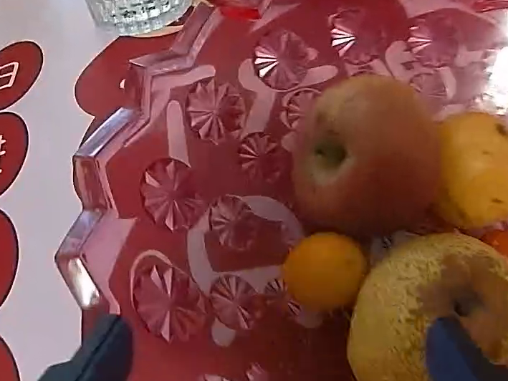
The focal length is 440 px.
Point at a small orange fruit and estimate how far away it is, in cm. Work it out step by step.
Location: (326, 268)
Opposite edges: (308, 307), (340, 234)
Span in pixels = sqrt((340 - 308)**2 + (307 - 234)**2) = 80 px
Actual span ~ 3.1 cm
Distance from the camera = focal length * actual span / span in pixels = 440 * 3.1 / 80 = 17.1 cm
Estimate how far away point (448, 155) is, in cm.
17.3
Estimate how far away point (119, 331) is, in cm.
10.1
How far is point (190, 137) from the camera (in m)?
0.176
